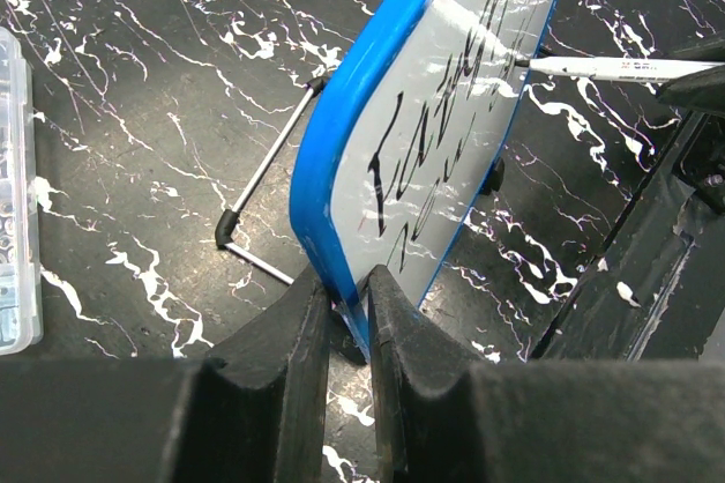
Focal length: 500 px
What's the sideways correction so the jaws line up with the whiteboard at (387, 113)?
The sideways correction needed to align the end effector with the whiteboard is 8 mm to the right.

